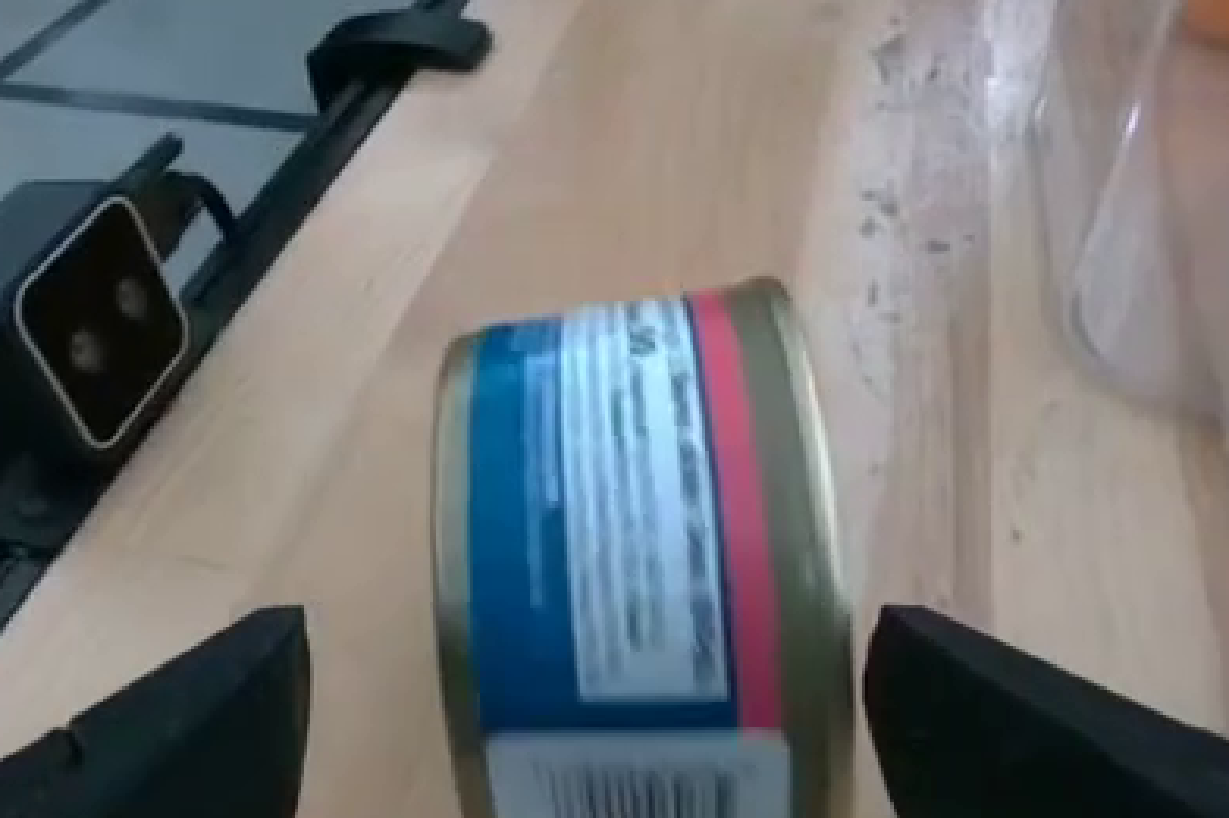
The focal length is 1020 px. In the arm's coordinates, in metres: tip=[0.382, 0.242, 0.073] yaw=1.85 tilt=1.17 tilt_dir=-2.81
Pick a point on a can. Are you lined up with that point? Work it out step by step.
Can: pixel (644, 590)
Going straight down, the gripper lands at: (587, 639)
Error right in the picture: about 0.006 m
Error up in the picture: about 0.002 m
Picture right, in the arm's axes = (cos(yaw), sin(yaw)) = (cos(1.85), sin(1.85)) = (-0.276, 0.961)
Picture up, in the arm's axes = (-sin(yaw), cos(yaw)) = (-0.961, -0.276)
Move = error right * picture right + error up * picture up = 0.006 * (-0.276, 0.961) + 0.002 * (-0.961, -0.276) = (-0.004, 0.005) m
Target = tip + move = (0.382, 0.242) + (-0.004, 0.005) = (0.378, 0.247) m
Length of the move = sqrt((-0.004)^2 + 0.005^2) = 0.006 m
Lined up (within 0.02 m)? 0.006 < 0.02, so yes
